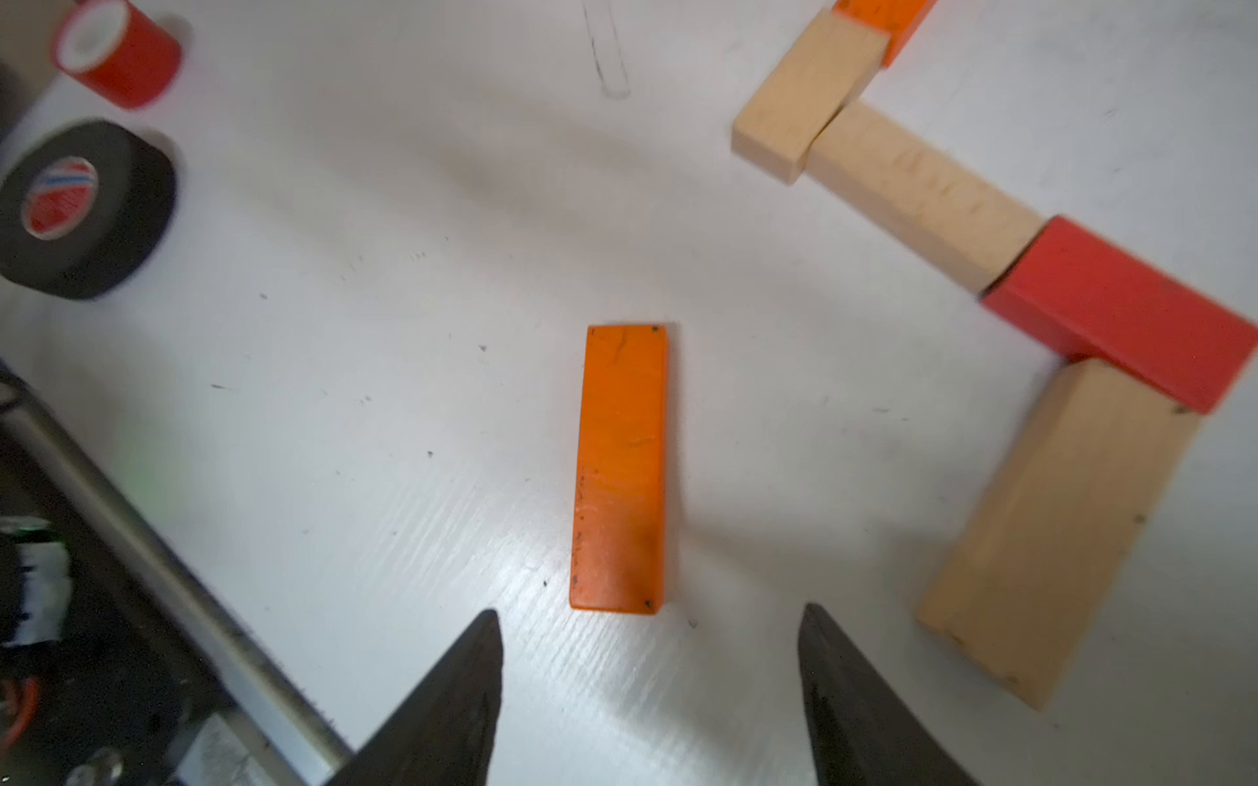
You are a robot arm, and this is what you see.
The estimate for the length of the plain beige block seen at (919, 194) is 7.6 cm.
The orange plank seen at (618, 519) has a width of 2.8 cm.
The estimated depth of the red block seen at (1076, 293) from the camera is 13.5 cm.
